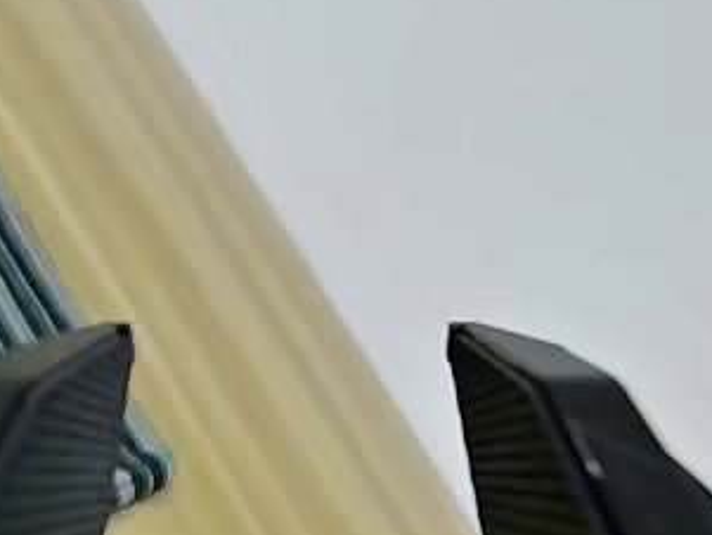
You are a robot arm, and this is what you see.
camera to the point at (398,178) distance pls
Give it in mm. About 617 mm.
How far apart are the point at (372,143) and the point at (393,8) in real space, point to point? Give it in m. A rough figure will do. They're about 0.11 m apart.
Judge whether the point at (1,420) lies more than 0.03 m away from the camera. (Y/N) Y
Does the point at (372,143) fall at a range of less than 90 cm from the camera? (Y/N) Y
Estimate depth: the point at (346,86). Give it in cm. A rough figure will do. Around 61 cm.
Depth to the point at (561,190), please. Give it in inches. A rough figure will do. It's 24 in away.
